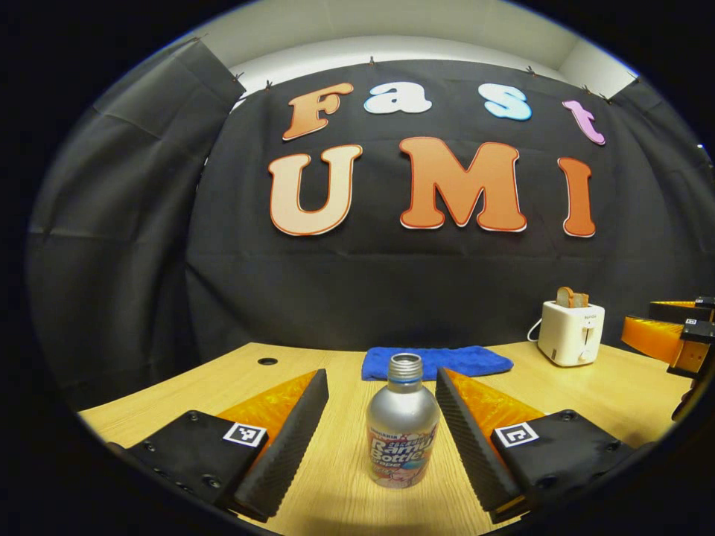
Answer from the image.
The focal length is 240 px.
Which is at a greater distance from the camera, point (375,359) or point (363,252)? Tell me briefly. My answer is point (363,252).
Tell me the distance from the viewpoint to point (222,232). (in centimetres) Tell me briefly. About 67.3 centimetres.
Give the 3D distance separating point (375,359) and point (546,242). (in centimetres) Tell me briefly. Approximately 58.6 centimetres.
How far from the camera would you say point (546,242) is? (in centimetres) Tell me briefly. It's 51.3 centimetres away.
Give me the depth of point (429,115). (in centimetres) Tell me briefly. Depth: 59.0 centimetres.
